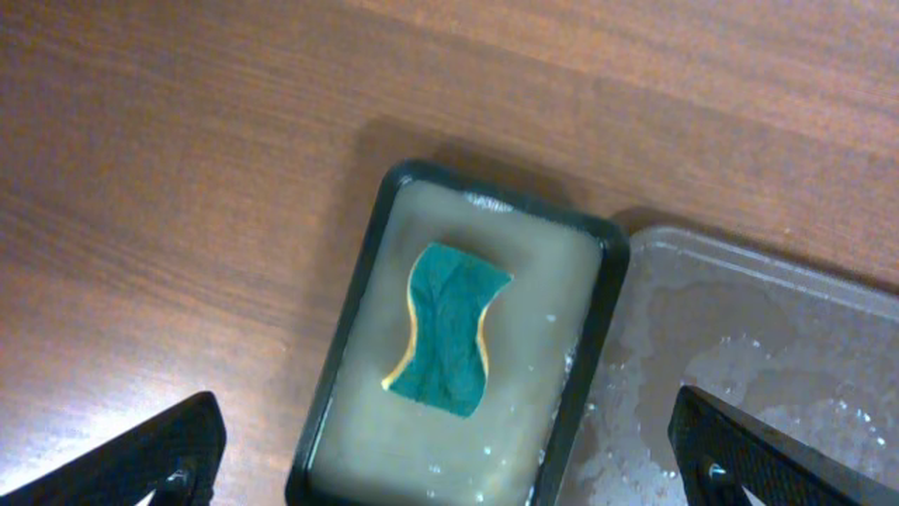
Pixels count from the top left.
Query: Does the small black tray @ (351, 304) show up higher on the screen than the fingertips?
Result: Yes.
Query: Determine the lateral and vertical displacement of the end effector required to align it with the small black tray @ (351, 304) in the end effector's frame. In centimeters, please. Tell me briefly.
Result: Go 7.7cm to the left and 12.0cm down.
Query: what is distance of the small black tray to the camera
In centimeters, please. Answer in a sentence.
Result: From the lens, the small black tray is about 35.6cm away.
